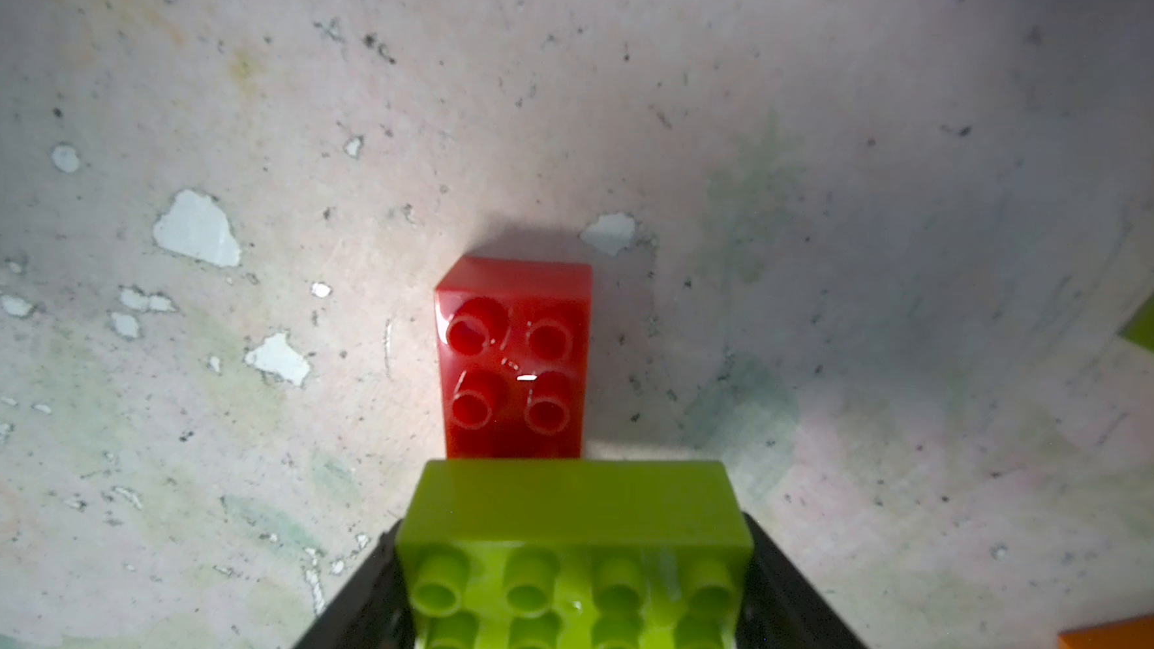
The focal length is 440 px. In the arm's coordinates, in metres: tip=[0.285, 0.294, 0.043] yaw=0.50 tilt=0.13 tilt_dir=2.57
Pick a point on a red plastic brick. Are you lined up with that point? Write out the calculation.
Red plastic brick: pixel (513, 359)
Where the gripper would land: (564, 532)
Offset right in the picture ~ -0.010 m
Offset up in the picture ~ 0.038 m
Picture right, in the arm's axes = (cos(yaw), sin(yaw)) = (cos(0.50), sin(0.50)) = (0.878, 0.479)
Picture up, in the arm's axes = (-sin(yaw), cos(yaw)) = (-0.479, 0.878)
Move = offset right * picture right + offset up * picture up = -0.010 * (0.878, 0.479) + 0.038 * (-0.479, 0.878) = (-0.027, 0.029) m
Goal = tip + move = (0.285, 0.294) + (-0.027, 0.029) = (0.258, 0.323) m
Length of the move = sqrt((-0.027)**2 + 0.029**2) = 0.040 m
Lined up (within 0.02 m)? 0.040 >= 0.02, so no
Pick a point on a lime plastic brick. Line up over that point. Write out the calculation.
Lime plastic brick: pixel (575, 554)
Where the gripper would land: (564, 532)
Offset right in the picture ~ 0.004 m
Offset up in the picture ~ 0.020 m (measured parallel to the ground, though from here the point appears below the landing spot)
Picture right, in the arm's axes = (cos(yaw), sin(yaw)) = (cos(0.50), sin(0.50)) = (0.878, 0.479)
Picture up, in the arm's axes = (-sin(yaw), cos(yaw)) = (-0.479, 0.878)
Move = offset right * picture right + offset up * picture up = 0.004 * (0.878, 0.479) + 0.020 * (-0.479, 0.878) = (-0.006, 0.019) m
Goal = tip + move = (0.285, 0.294) + (-0.006, 0.019) = (0.279, 0.313) m
Length of the move = sqrt((-0.006)**2 + 0.019**2) = 0.01992 m
Lined up already (within 0.02 m)? 0.01992 < 0.02, so yes
